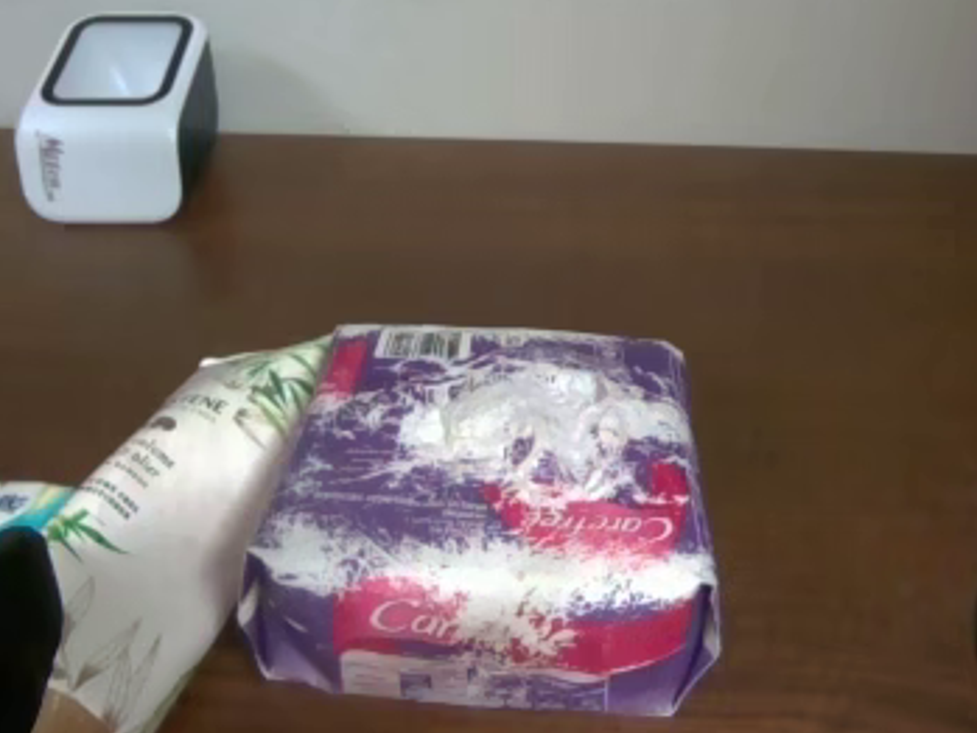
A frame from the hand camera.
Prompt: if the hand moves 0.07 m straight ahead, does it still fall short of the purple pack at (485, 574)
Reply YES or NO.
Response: YES

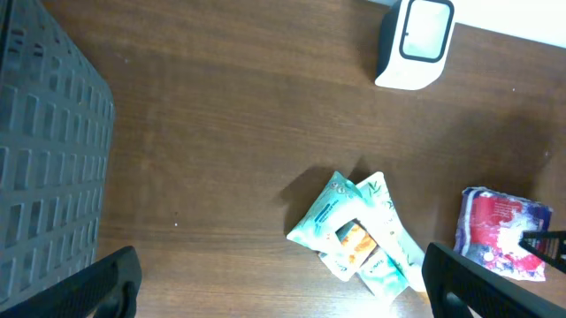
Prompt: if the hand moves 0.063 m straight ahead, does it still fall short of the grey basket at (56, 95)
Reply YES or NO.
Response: YES

